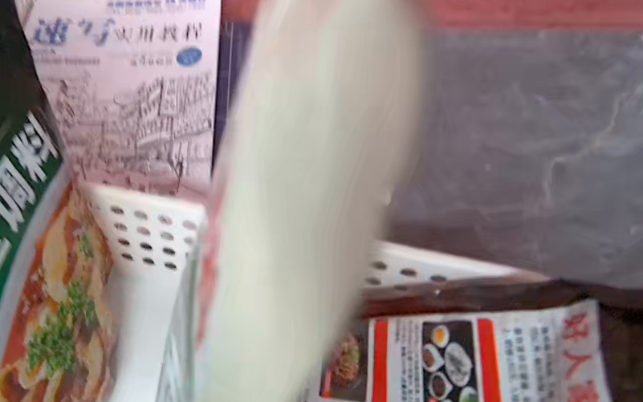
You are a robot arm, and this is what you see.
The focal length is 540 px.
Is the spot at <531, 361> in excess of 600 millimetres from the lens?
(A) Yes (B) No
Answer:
(B)
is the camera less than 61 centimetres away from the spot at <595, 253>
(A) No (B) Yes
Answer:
(B)
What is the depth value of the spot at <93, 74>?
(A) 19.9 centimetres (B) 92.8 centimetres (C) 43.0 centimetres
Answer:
(C)
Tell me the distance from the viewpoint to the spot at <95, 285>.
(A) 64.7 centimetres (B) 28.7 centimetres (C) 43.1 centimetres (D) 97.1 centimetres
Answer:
(B)
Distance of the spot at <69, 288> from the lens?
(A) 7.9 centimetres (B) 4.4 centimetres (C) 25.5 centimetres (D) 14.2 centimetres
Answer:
(C)
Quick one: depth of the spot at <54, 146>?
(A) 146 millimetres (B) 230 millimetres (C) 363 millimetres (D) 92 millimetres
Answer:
(B)
